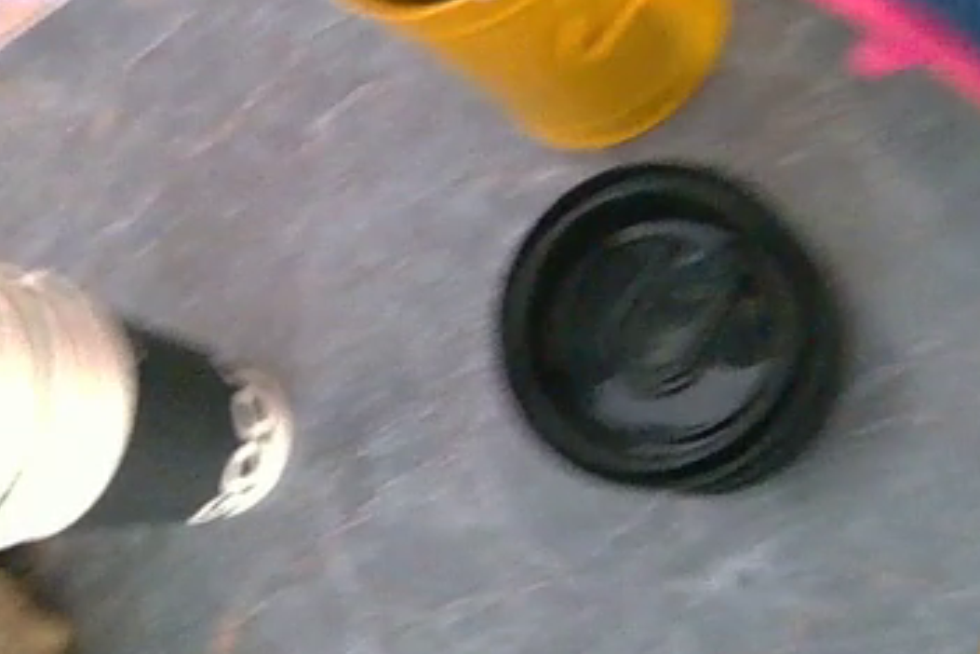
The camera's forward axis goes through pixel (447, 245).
Input: With the camera at the origin and axes x right, y down, z forward, what are the coordinates of the black round lid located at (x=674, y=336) in inches?
Output: 2.5, 1.0, 12.1
Input: With axes x right, y down, z forward, give the vector in inches that goes from the camera to the cup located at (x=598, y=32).
Output: 1.7, -2.4, 12.5
